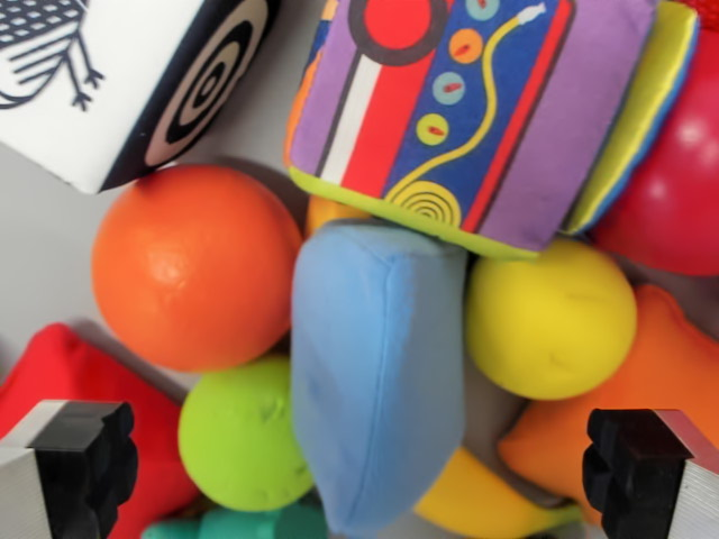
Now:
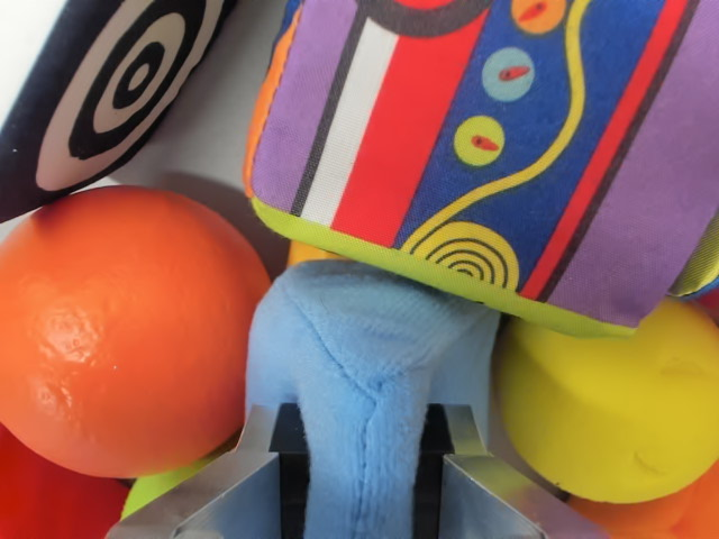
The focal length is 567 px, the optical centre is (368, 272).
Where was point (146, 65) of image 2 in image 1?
[214, 78]
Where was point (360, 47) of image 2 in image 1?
[358, 72]
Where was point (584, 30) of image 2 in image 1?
[494, 61]
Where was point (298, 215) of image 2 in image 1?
[319, 177]
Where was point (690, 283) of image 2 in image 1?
[574, 223]
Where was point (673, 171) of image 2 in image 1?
[554, 148]
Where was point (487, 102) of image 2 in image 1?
[436, 105]
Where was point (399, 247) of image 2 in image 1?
[383, 198]
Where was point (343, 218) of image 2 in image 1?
[348, 179]
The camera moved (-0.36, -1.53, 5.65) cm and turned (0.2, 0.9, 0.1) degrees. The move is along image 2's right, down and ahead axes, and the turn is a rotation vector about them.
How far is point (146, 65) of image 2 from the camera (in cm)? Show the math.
Same point in image 1: (214, 78)
Lens distortion: small
Corrected for the turn = (214, 78) rotated by (-0.2, -0.9, -0.1) degrees = (204, 80)
Shift in x = 204 - 146 = 58 px
Pixels from centre = 204 - 368 = -164 px
Depth = (focal length · move right - pixels from centre · move ahead) / shift = (567 · (-0.36) - (-164) · 5.65) / 58 = (-204.12 - (-926.6)) / 58 = 722.48 / 58 = 12.5 cm
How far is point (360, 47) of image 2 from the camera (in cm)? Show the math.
Same point in image 1: (358, 72)
Lens distortion: small
Corrected for the turn = (358, 72) rotated by (-0.2, -0.9, -0.1) degrees = (349, 74)
Shift in y = 74 - 47 = 27 px
Pixels from centre = 74 - 272 = -198 px
Depth = (focal length · move down - pixels from centre · move ahead) / shift = (567 · (-1.53) - (-198) · 5.65) / 27 = (-867.51 - (-1118.7)) / 27 = 251.19 / 27 = 9.3 cm
